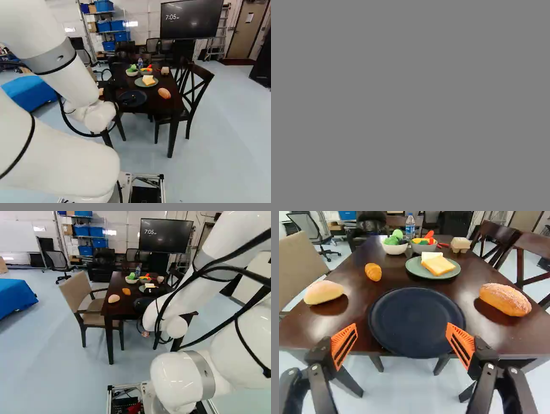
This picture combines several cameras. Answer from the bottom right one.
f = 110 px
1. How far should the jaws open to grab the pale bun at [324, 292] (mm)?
66 mm.
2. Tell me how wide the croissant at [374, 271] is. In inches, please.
2.7 in.
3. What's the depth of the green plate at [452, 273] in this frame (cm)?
49.6 cm.
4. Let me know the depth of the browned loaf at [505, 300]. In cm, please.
31.2 cm.
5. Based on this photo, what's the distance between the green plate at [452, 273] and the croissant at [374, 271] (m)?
0.334 m.
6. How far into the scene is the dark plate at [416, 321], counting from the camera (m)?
0.310 m.
